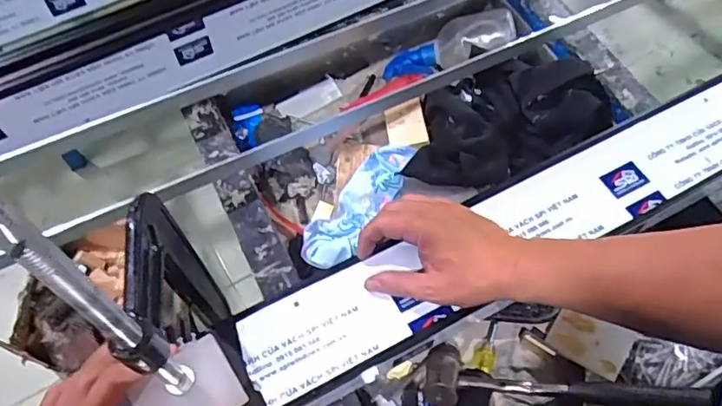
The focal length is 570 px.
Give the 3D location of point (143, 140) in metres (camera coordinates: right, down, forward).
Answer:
(-0.645, -0.187, 1.706)

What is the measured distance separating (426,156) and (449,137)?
4.8 cm

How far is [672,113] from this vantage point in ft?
2.047

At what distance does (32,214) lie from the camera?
1.616 meters

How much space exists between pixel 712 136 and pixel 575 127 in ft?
0.499

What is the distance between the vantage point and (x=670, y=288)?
0.424 metres

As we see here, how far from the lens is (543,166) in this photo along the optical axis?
60.3cm

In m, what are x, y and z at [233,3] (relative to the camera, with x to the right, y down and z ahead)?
(-0.150, -0.233, 0.671)

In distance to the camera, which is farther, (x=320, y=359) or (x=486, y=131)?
(x=486, y=131)

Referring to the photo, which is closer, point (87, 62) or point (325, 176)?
point (87, 62)

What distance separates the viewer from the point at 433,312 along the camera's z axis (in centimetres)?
52.2

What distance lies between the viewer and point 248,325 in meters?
0.515

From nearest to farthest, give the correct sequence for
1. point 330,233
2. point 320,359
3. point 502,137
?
point 320,359, point 330,233, point 502,137

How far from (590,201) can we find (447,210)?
0.539 ft

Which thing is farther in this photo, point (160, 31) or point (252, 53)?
point (252, 53)

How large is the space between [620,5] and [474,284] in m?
0.498

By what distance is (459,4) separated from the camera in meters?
0.827

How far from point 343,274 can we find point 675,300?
277 mm

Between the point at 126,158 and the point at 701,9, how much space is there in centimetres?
195.6

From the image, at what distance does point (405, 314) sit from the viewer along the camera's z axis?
0.522 m

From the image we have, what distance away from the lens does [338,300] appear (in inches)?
20.91

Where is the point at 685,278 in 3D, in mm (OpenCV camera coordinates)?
(235, 54, 417)

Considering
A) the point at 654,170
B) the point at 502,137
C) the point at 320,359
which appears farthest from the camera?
the point at 502,137
